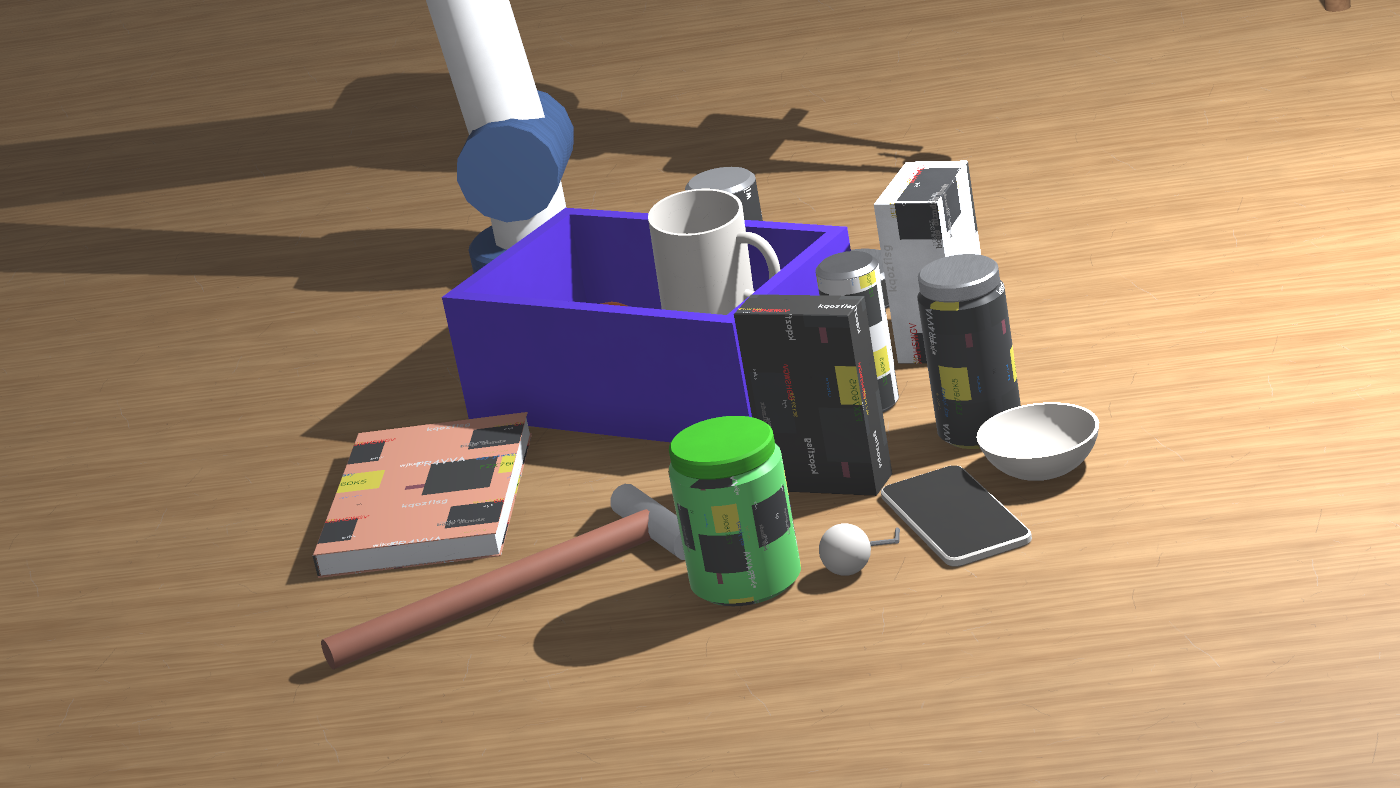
**Question:** Taking 4.8 ft as the threshold, is the book at (x=425, y=496) beyond it from the camera?
**Answer:** Yes

**Question:** Estimate how far from the lens the spot at (x=400, y=279) is. Give it in feet. A rough figure will do.
**Answer:** 10

**Question:** The hammer at (x=513, y=577) — depth? Give it in feet. A rough figure will do.
**Answer:** 8

**Question:** Estimate the distance between the camera and the jar at (x=966, y=345). Give it in feet. A rough figure will do.
**Answer:** 8

**Question:** Between the spot at (x=460, y=554) and the box at (x=816, y=389), what's the distance? Give it in feet. A rough figure will do.
**Answer:** 1

